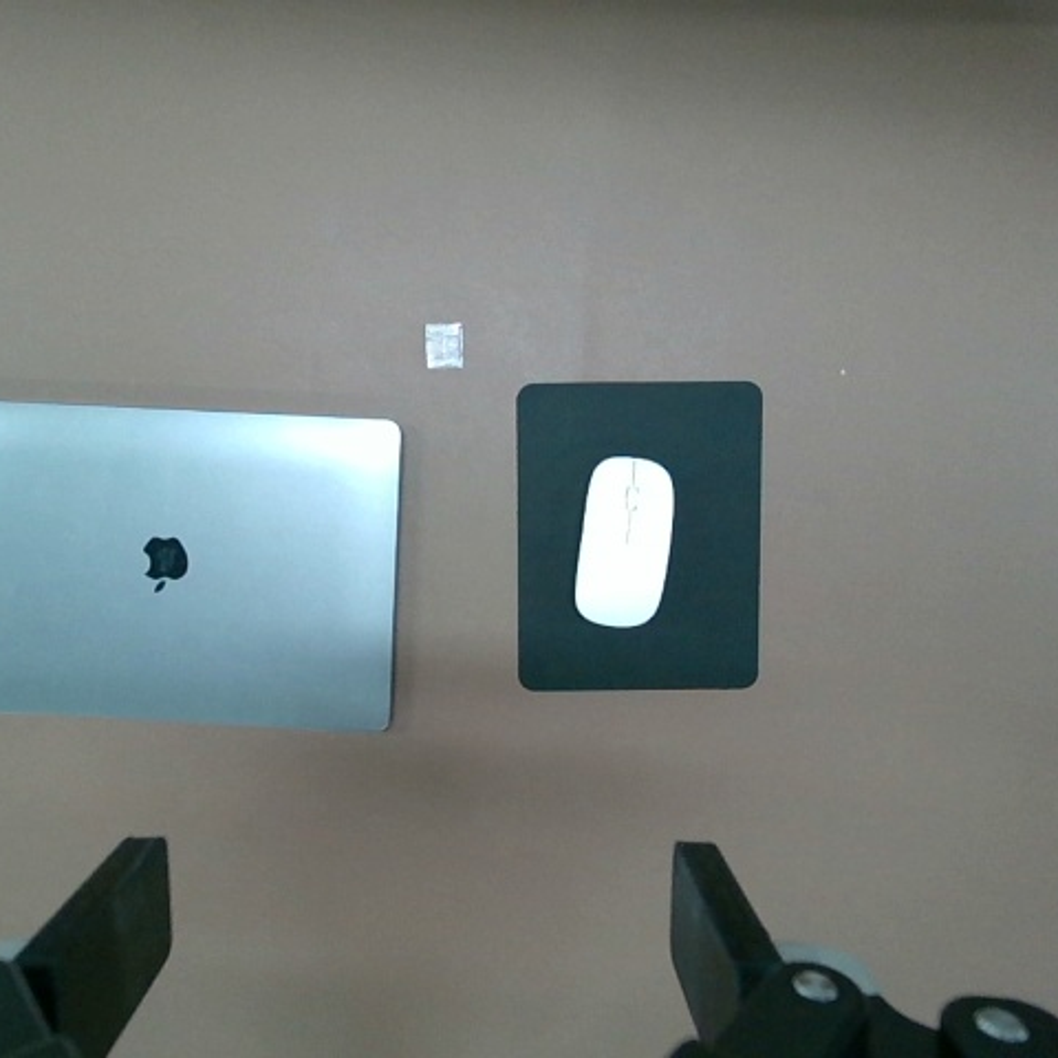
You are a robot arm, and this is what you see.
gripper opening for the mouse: 5.8 cm
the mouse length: 11.4 cm
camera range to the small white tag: 56.7 cm
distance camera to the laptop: 57.1 cm
